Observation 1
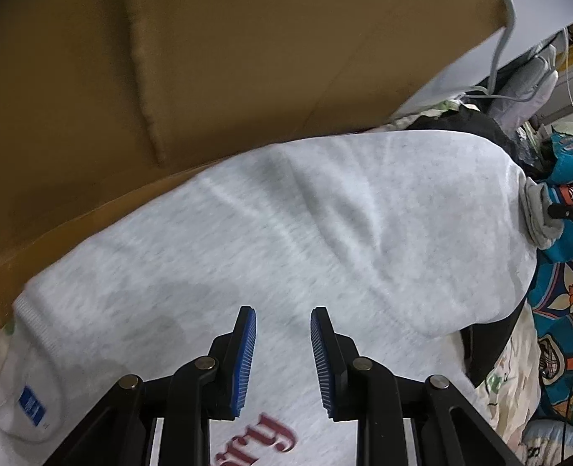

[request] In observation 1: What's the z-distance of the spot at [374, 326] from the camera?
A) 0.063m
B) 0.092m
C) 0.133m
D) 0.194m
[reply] D
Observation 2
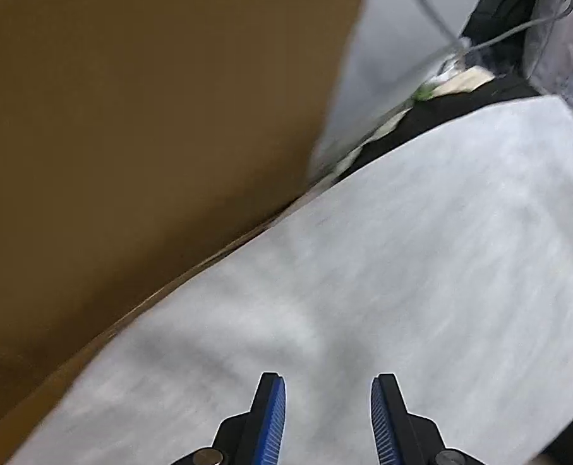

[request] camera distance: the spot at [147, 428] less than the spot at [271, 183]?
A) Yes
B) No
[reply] A
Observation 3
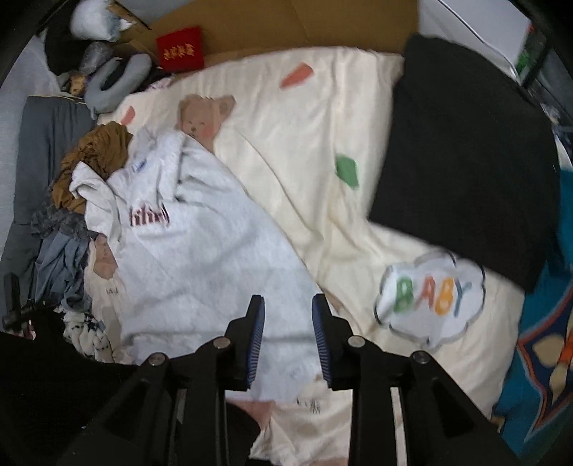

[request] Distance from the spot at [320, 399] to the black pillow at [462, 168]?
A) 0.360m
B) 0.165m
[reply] A
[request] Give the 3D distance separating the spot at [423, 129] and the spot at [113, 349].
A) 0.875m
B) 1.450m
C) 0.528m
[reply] A
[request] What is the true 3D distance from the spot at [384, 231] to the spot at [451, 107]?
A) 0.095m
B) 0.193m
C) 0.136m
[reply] B
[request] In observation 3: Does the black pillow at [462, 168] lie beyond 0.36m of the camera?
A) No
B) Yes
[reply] A
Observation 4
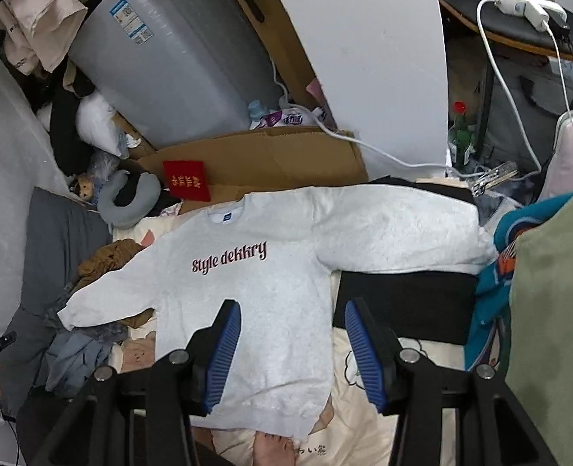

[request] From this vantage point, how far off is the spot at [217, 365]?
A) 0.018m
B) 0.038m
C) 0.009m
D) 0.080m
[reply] D
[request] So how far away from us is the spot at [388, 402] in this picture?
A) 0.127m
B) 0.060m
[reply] B
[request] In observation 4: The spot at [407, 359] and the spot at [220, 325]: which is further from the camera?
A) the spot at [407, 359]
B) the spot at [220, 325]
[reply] B
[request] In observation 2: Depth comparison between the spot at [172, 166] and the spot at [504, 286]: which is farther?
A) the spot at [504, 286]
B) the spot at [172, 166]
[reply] A
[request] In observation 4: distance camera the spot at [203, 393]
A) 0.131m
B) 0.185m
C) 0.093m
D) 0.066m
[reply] D
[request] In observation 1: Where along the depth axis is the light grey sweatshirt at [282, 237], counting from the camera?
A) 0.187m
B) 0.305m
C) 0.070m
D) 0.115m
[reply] A
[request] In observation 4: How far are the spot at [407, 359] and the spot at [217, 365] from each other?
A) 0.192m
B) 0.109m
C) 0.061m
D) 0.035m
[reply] C
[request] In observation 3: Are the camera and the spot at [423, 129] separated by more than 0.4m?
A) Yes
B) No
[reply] B
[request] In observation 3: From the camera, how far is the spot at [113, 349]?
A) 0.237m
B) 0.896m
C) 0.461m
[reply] C
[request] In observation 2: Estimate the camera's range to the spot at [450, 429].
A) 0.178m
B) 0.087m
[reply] A
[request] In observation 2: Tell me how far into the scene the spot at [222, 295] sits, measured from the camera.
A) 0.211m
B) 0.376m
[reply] A
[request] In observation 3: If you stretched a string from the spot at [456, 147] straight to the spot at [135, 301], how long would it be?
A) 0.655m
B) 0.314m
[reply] A
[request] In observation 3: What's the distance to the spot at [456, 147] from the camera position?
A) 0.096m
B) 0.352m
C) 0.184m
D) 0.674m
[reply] C
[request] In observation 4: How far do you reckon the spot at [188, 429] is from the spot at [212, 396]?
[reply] 0.018m
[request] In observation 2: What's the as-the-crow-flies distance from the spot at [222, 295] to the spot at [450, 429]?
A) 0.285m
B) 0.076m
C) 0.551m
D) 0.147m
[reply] D
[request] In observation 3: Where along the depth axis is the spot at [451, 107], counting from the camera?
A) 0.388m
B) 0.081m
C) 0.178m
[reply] C
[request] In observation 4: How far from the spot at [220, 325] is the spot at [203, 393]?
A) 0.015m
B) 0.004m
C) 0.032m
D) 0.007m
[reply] C
